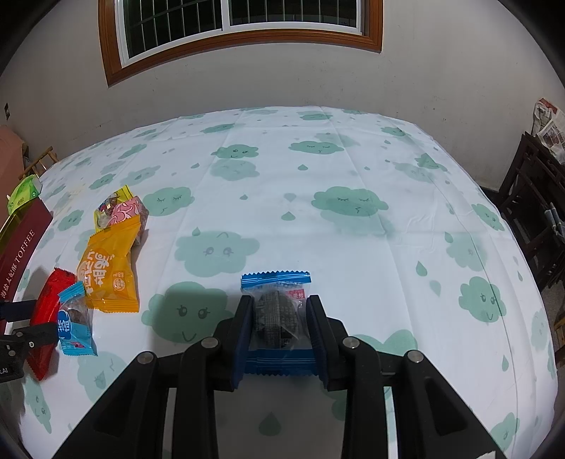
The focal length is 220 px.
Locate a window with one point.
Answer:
(240, 21)

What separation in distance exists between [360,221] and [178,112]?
4.042ft

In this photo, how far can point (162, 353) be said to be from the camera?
0.358ft

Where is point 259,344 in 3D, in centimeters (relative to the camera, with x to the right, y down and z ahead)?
(-0.9, 5.1, 10.2)

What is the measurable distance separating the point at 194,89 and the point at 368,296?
123.1 centimetres

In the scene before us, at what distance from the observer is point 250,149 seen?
271 mm

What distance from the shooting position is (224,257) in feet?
0.51

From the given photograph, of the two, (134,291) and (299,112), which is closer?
(134,291)

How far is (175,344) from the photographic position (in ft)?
0.37

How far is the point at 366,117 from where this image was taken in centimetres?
38.8

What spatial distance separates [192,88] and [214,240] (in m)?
1.15

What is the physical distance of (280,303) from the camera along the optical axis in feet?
0.36

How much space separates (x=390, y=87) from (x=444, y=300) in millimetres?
1197

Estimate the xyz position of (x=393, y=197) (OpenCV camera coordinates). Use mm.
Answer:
(119, -48, 198)

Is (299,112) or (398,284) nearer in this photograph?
(398,284)

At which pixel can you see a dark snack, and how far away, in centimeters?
[277,314], 10.5 centimeters

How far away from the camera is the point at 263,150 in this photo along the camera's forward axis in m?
0.27

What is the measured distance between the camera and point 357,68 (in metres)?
0.76

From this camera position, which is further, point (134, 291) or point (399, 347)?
point (134, 291)
